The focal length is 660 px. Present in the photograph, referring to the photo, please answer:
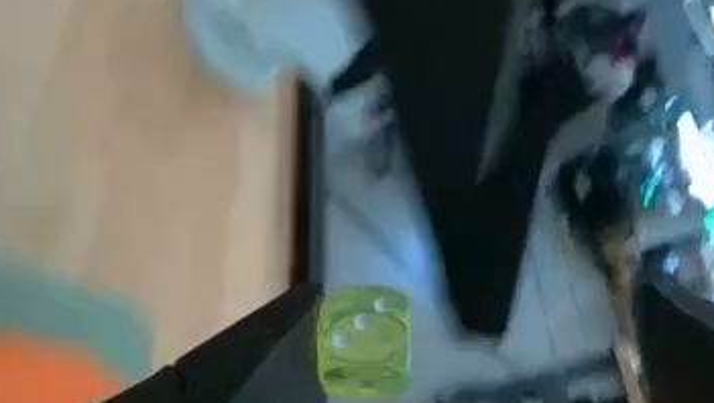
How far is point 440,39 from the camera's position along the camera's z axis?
8.1 cm

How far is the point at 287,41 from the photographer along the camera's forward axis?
44.7 centimetres

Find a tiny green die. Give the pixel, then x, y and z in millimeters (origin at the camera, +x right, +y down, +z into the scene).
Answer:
(365,342), at (1, 20, 95)

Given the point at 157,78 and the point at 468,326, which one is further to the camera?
the point at 157,78

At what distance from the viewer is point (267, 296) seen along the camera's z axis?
0.439 meters

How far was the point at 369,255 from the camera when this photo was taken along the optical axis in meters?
2.613

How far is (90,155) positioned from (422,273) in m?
2.757

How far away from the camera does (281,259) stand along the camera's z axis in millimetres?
471

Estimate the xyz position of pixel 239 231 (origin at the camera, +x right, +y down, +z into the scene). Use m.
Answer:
(-0.075, 0.019, 0.436)

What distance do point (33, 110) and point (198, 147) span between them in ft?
0.386

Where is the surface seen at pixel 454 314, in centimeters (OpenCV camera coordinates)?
(2.0, 2.2, 12.9)

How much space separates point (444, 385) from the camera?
108.58 inches

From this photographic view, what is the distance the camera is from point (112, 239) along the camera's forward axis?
34.1 cm

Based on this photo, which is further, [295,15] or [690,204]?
[690,204]

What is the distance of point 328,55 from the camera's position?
18.08 inches

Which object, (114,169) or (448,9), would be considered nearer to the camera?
(448,9)

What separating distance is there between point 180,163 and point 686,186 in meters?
4.530
